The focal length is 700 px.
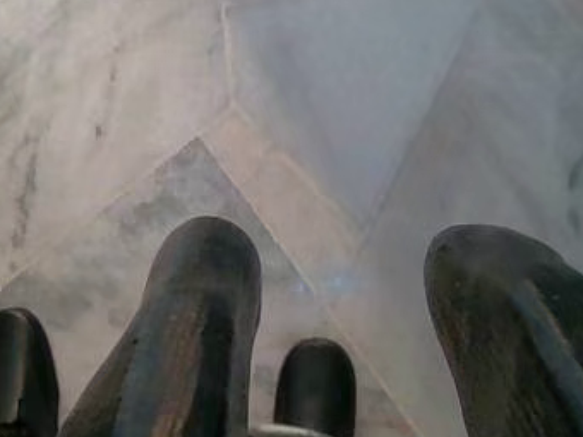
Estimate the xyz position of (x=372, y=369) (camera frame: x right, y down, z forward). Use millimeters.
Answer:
(72, 135, 624)

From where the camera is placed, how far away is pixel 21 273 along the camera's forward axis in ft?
2.20

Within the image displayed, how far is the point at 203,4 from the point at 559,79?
0.33 meters

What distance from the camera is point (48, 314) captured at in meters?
0.67

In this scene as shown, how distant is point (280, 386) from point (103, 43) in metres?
0.37

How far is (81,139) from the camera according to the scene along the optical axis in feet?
2.19

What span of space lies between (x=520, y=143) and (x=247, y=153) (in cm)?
24.4

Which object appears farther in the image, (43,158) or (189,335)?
(43,158)

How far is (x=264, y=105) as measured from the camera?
2.116 ft

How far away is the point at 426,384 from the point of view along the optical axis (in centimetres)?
61.8

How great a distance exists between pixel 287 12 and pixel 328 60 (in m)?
0.06

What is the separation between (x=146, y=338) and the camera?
0.07 metres

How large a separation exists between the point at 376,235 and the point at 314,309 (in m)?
0.09

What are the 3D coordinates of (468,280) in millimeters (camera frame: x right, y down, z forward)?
(22, 8, 87)

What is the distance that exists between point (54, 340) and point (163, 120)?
9.40 inches

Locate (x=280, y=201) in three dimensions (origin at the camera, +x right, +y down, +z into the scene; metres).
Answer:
(-0.011, -0.016, 0.641)

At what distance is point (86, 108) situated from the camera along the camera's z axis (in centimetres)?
66.8

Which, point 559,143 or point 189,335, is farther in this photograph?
point 559,143

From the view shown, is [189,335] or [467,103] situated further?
[467,103]

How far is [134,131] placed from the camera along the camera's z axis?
661 millimetres

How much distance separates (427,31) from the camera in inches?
24.68
